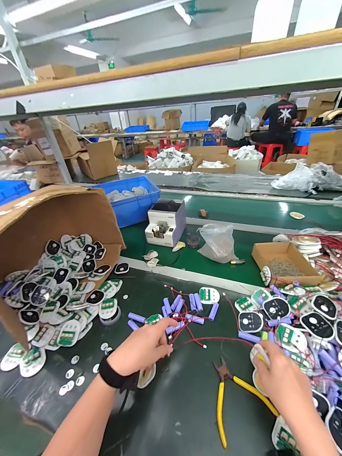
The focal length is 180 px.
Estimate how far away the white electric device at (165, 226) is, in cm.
77.6
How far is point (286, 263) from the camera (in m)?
0.561
